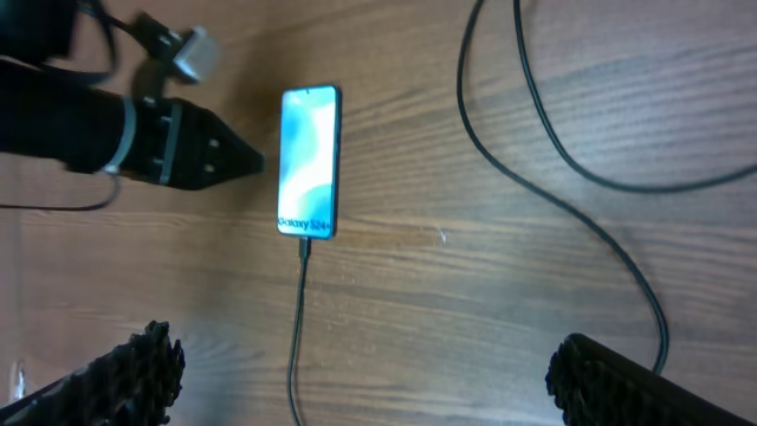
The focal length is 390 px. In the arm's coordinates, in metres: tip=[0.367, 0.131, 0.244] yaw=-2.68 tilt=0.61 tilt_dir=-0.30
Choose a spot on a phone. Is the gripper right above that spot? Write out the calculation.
Phone: pixel (311, 104)
Where the gripper would land: (511, 248)
Error right in the image ≈ -0.202 m
Error up in the image ≈ 0.140 m
Image right, in the arm's axes = (cos(yaw), sin(yaw)) = (cos(-2.68), sin(-2.68)) = (-0.895, -0.445)
Image up, in the arm's axes = (-sin(yaw), cos(yaw)) = (0.445, -0.895)
Move = error right × image right + error up × image up = -0.202 × (-0.895, -0.445) + 0.140 × (0.445, -0.895) = (0.243, -0.035) m
Goal = tip + move = (0.367, 0.131) + (0.243, -0.035) = (0.610, 0.096) m
Distance to move = √(0.243² + (-0.035)²) = 0.246 m
Lined up (within 0.02 m)? 0.246 ≥ 0.02, so no
